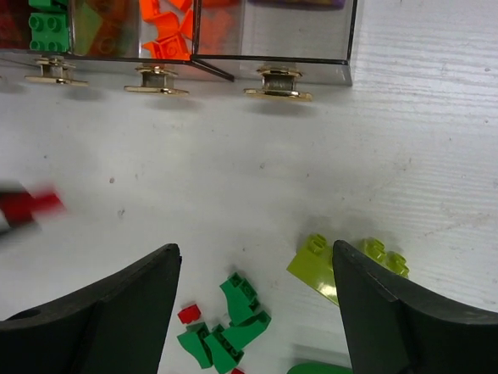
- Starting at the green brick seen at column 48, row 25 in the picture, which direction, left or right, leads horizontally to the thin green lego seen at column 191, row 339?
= right
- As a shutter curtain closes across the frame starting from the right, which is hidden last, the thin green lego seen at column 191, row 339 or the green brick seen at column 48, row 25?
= the green brick
